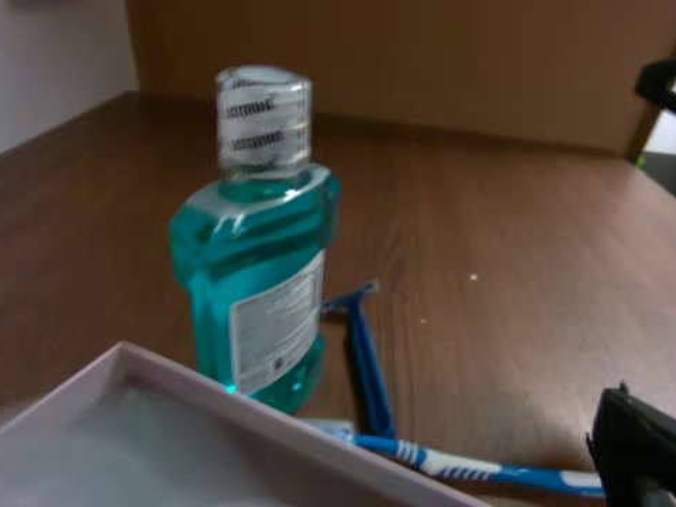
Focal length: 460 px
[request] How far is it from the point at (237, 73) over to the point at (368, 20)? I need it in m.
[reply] Roughly 0.586 metres in a straight line.
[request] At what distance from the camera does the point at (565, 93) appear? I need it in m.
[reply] The point at (565, 93) sits about 0.676 metres away.
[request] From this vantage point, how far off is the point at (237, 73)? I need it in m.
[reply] 0.158 metres.
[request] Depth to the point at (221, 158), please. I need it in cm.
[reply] Approximately 16.8 centimetres.
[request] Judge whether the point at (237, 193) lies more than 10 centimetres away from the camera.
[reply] Yep.
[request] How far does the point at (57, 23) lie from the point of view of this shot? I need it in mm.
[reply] The camera is 576 millimetres from the point at (57, 23).
